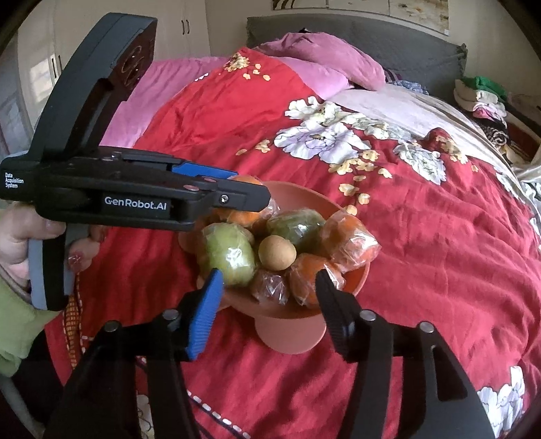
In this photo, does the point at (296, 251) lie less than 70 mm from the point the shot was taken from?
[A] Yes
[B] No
B
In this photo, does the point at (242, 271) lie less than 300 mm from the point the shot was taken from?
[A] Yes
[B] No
A
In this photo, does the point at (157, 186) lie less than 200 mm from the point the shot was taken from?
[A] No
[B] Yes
B
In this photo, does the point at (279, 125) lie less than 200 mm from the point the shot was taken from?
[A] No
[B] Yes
A
